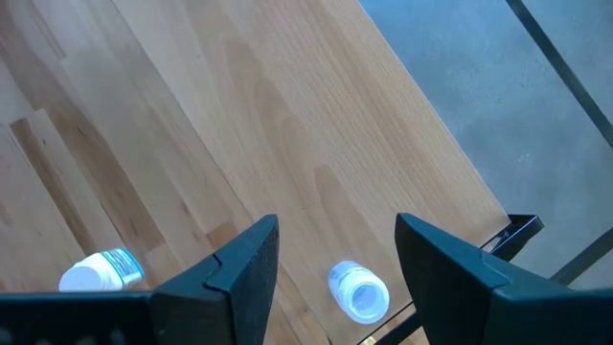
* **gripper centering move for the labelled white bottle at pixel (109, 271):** 22 centimeters to the left, 15 centimeters down.
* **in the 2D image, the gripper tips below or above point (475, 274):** Above.
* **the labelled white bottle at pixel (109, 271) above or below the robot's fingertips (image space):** Below.
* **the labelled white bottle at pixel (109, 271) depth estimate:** 32 centimeters.
